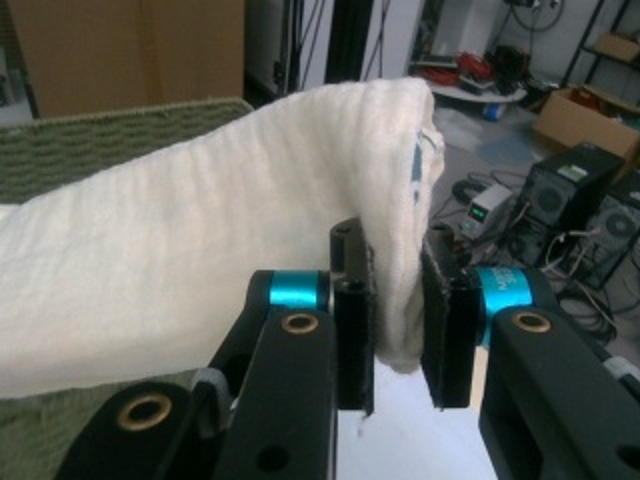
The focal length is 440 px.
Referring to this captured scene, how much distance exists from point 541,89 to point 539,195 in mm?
1701

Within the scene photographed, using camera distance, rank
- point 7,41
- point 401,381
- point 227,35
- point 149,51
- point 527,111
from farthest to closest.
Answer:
point 527,111 → point 7,41 → point 227,35 → point 149,51 → point 401,381

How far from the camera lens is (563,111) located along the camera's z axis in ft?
7.21

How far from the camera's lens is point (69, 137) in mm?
407

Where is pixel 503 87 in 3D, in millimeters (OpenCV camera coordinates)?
(1151, -961, 2659)

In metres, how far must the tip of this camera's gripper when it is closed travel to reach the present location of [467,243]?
1.55

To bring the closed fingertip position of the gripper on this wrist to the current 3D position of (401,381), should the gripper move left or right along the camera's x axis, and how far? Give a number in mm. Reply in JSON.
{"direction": "right", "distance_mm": 54}

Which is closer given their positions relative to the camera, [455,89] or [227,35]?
[227,35]

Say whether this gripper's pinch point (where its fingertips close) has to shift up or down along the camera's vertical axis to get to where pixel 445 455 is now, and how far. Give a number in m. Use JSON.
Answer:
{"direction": "down", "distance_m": 0.153}

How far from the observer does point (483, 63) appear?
2.65 meters

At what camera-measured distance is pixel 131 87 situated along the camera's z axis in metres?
1.69

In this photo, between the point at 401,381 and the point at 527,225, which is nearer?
the point at 401,381

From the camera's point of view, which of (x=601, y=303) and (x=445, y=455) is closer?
(x=445, y=455)

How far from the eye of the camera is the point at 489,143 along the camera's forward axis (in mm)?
2387

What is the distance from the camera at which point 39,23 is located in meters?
1.44

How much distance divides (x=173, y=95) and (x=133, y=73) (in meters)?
0.17

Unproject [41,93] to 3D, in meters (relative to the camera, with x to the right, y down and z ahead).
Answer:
(-0.970, -0.513, 1.560)

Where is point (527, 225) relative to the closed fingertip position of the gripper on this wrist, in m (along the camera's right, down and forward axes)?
(0.712, -0.059, 1.372)

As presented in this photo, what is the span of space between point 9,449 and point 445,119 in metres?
2.51

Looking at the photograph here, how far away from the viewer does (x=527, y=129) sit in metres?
2.61

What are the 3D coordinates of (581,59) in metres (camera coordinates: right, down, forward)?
(1.703, -1.181, 2.723)

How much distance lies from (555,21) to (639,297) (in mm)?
2094

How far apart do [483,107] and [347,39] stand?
1.86m

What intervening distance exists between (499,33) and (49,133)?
3.32 meters

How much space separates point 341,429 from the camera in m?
0.33

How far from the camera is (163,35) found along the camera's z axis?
64.15 inches

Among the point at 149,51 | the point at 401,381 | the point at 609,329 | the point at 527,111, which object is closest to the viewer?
the point at 401,381
